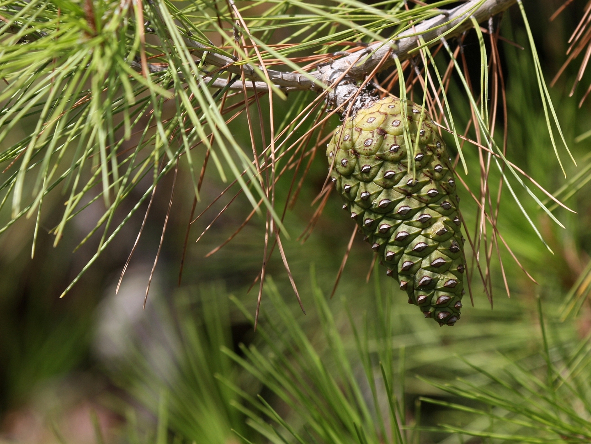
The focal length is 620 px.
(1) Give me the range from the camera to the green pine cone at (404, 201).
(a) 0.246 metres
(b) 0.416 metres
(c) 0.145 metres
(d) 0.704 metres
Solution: (a) 0.246 metres
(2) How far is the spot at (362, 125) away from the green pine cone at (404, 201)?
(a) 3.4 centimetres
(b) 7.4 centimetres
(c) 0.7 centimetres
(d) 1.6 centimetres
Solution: (a) 3.4 centimetres
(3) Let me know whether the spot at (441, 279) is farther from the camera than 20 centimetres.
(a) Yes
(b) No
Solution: (a) Yes
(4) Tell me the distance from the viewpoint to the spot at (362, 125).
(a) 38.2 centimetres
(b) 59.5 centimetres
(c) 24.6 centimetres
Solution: (c) 24.6 centimetres
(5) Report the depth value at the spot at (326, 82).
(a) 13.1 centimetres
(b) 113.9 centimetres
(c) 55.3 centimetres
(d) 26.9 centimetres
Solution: (d) 26.9 centimetres
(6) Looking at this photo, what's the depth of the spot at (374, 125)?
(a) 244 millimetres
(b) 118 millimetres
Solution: (a) 244 millimetres
